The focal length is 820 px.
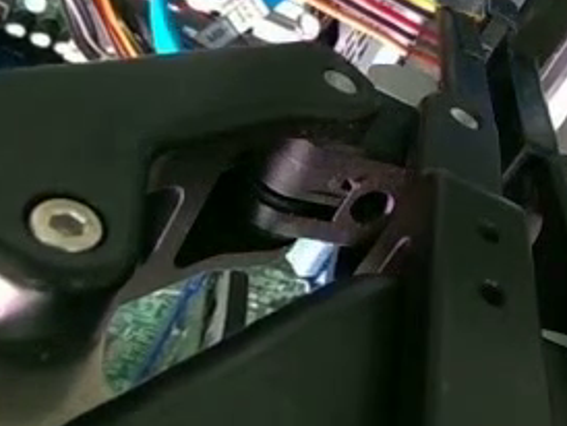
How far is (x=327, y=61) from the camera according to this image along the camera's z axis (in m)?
0.11

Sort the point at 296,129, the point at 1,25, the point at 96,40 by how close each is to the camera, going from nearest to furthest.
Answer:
the point at 296,129, the point at 96,40, the point at 1,25

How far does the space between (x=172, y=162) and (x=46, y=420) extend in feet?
0.10

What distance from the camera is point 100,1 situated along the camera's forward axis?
25.7 cm

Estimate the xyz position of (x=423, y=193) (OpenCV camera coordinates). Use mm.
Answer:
(17, -2, 97)

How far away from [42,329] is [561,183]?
0.07 m

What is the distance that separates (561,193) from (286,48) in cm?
4.4

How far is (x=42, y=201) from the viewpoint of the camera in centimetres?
7.7

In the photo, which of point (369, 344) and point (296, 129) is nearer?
point (369, 344)

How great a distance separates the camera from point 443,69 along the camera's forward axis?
133 millimetres

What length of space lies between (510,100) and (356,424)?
0.268ft

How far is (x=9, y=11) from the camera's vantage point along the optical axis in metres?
0.32

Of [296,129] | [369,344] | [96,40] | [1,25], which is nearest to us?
[369,344]

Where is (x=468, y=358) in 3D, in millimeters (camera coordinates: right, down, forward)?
(17, 13, 74)

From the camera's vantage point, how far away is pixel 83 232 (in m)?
0.07

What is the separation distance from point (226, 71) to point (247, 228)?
23 mm

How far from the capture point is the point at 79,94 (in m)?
0.09

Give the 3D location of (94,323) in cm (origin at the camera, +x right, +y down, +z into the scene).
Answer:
(-1.6, 0.9, 7.6)

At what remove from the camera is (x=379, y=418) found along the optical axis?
0.246ft

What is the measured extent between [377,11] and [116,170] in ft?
0.30

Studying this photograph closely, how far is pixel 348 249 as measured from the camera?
12.0 cm

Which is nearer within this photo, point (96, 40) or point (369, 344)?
point (369, 344)
